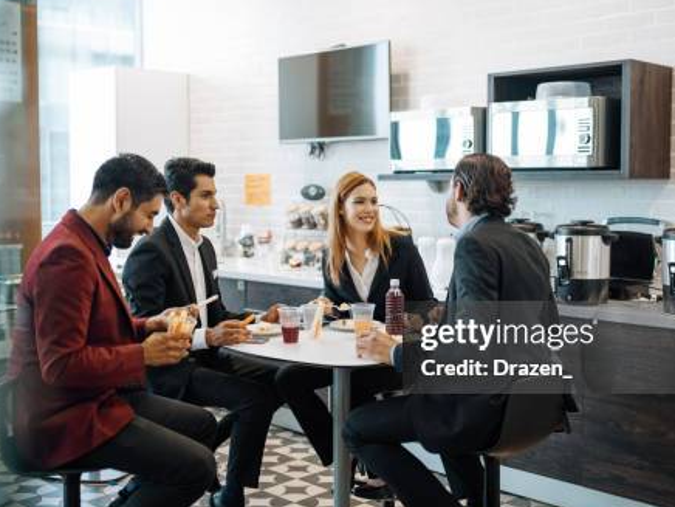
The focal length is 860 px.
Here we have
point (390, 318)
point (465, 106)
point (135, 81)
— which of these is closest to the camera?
point (390, 318)

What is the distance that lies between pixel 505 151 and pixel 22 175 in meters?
2.88

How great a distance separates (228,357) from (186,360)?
0.28 metres

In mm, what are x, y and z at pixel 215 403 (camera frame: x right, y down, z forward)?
(-445, 550, 3143)

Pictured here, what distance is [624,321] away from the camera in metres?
3.42

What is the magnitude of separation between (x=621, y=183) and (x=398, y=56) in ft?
5.29

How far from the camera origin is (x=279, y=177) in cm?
582

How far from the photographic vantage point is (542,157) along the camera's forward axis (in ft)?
13.0

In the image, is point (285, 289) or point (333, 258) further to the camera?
point (285, 289)

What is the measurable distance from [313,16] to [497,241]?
340 centimetres

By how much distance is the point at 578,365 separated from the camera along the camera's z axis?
3.61 metres

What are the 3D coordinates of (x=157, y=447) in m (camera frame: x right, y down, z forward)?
(-0.51, 0.55, 2.42)

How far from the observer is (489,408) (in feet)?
8.17

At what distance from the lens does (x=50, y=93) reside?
6.27m

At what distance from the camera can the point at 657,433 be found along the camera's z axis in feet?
11.0

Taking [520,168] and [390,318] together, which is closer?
[390,318]

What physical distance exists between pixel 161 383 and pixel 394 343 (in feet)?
3.27

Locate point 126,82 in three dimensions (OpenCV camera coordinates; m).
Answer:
(-1.47, -1.19, 5.94)

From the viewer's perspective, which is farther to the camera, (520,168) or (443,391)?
(520,168)

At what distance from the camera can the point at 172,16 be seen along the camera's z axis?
655 cm

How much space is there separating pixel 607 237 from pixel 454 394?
1.40 m

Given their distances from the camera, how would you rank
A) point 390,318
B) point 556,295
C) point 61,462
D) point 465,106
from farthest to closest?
1. point 465,106
2. point 556,295
3. point 390,318
4. point 61,462

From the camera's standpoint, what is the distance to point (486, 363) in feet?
8.29
